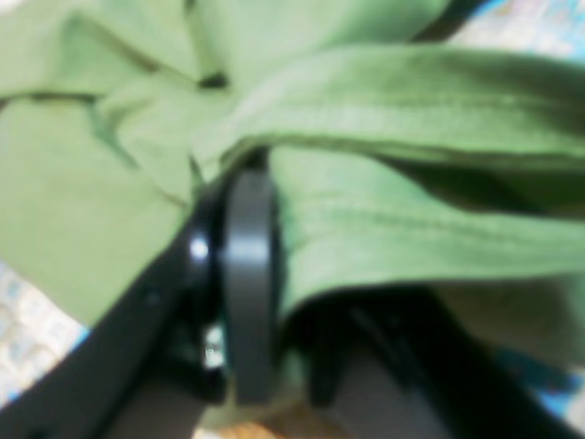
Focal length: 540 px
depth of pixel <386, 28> 22.0 cm.
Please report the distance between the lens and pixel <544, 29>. 22.7 cm.
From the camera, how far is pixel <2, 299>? 34.3 cm.
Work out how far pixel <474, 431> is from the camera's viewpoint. 5.7 cm.
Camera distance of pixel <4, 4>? 46.8 cm.
